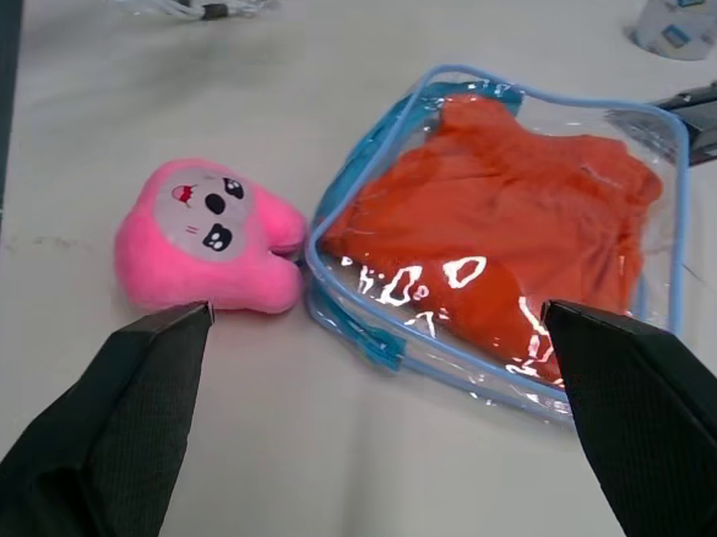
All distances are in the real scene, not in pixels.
distance from the spot at (x=505, y=221) to the spot at (x=704, y=142)	247 mm
deeper object, the spot at (x=326, y=243) vs the spot at (x=351, y=520)	The spot at (x=326, y=243)
nearer to lens (the spot at (x=418, y=135) / the spot at (x=360, y=471))	The spot at (x=360, y=471)
depth of the spot at (x=505, y=221)	274 mm
nearer of the spot at (x=704, y=142) and the spot at (x=200, y=323)	The spot at (x=200, y=323)
d(the spot at (x=360, y=471), the spot at (x=351, y=520))	20 mm
